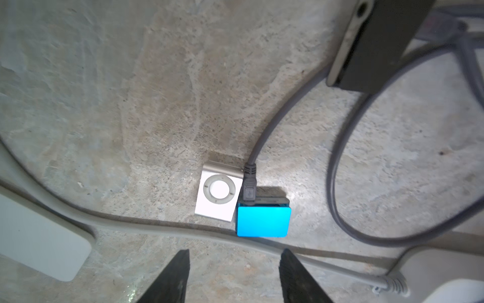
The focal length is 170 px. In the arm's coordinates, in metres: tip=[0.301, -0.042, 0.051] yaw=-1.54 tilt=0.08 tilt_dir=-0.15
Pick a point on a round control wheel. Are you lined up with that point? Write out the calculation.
Round control wheel: at (219, 186)
Going straight down, the gripper lands at: (234, 215)
Offset right in the picture ≈ -0.010 m
Offset up in the picture ≈ 0.023 m
Picture right, in the arm's axes = (cos(yaw), sin(yaw)) = (cos(-1.54), sin(-1.54)) = (0.031, -1.000)
Picture up, in the arm's axes = (-sin(yaw), cos(yaw)) = (1.000, 0.031)
Move = offset right * picture right + offset up * picture up = -0.010 * (0.031, -1.000) + 0.023 * (1.000, 0.031) = (0.023, 0.011) m
New position = tip + move = (0.301, -0.042) + (0.023, 0.011) = (0.324, -0.031) m
Length of the move = sqrt(0.023^2 + 0.011^2) = 0.025 m
Lined up (within 0.02 m)? 0.025 >= 0.02, so no
